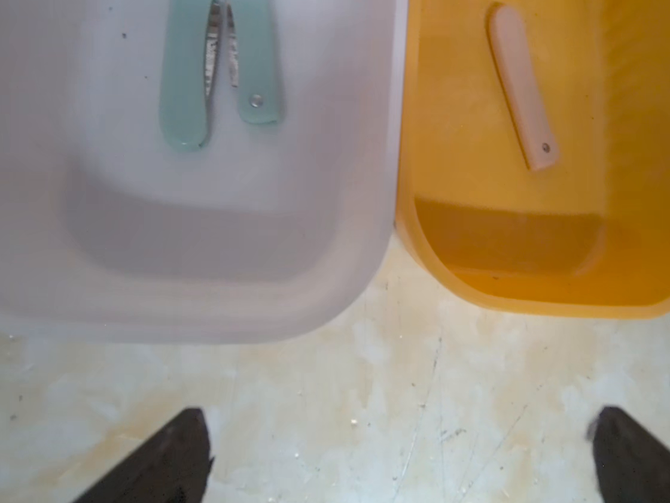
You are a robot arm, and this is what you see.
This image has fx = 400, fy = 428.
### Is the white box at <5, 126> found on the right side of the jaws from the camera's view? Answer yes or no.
no

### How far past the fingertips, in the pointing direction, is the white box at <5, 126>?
~9 centimetres

